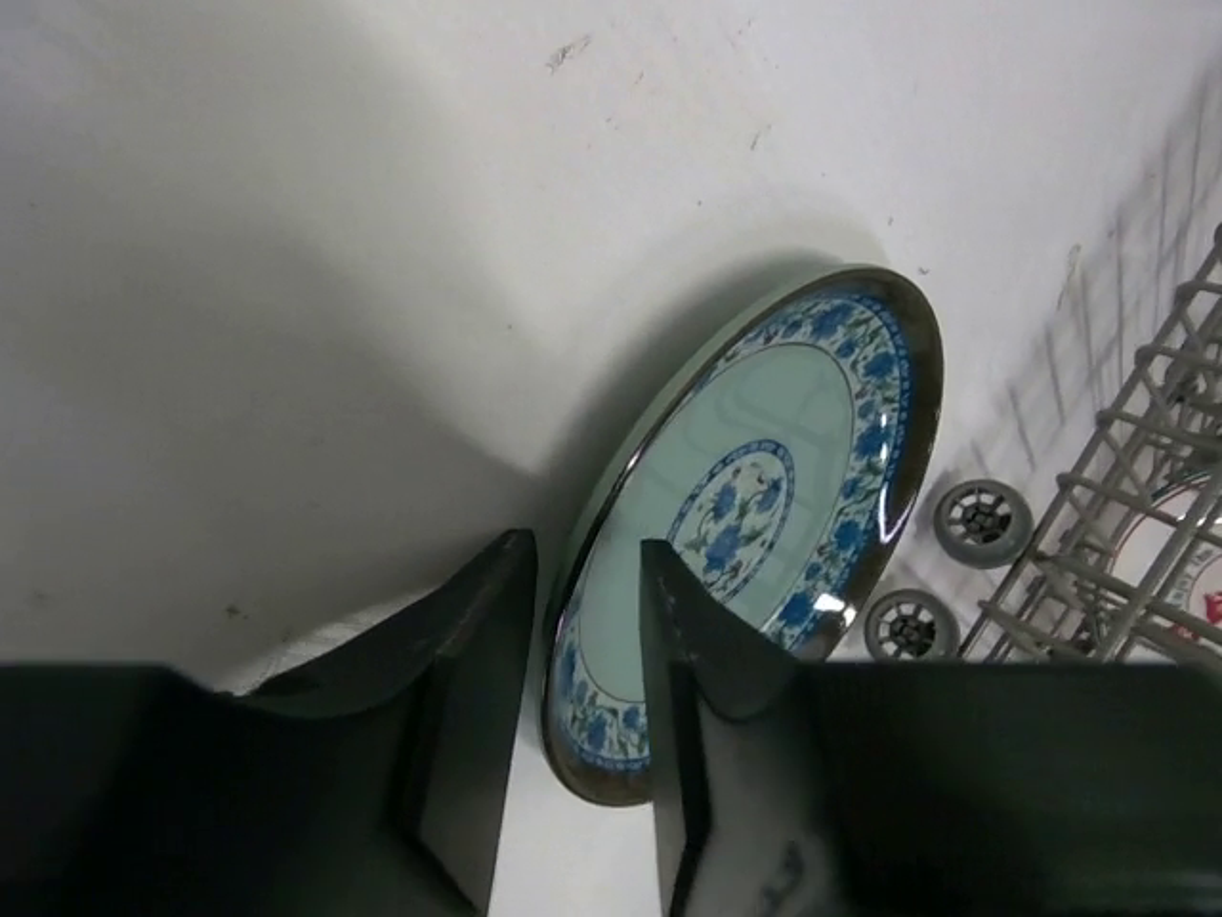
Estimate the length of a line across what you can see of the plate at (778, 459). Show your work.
Real size ≈ 14.4 cm
Edge pixels: (568, 787), (905, 281)
Size in pixels = √((905 − 568)² + (787 − 281)²) = 608 px
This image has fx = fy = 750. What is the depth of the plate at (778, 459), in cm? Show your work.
Depth = focal length × real size ÷ size in pixels = 750 × 14.4 ÷ 608 = 17.8 cm
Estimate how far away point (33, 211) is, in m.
0.076
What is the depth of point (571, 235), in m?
0.127
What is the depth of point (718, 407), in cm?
16.8
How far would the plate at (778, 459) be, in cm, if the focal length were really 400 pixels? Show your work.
Depth = focal length × real size ÷ size in pixels = 400 × 14.4 ÷ 608 = 9.5 cm
